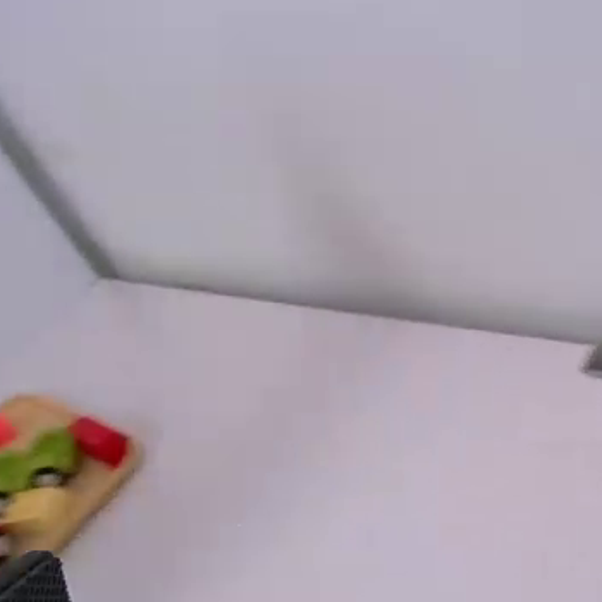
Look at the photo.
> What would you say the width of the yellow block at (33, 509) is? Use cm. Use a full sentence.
The yellow block at (33, 509) is approximately 3.6 centimetres in width.
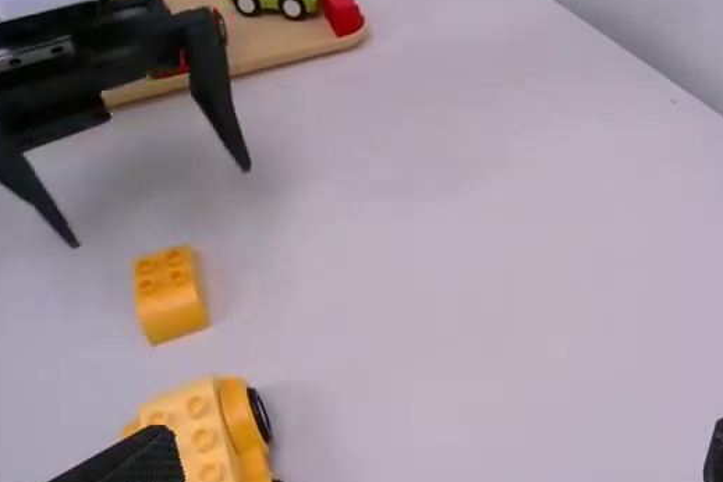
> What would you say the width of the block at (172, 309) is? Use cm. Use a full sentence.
The block at (172, 309) is approximately 3.3 centimetres in width.
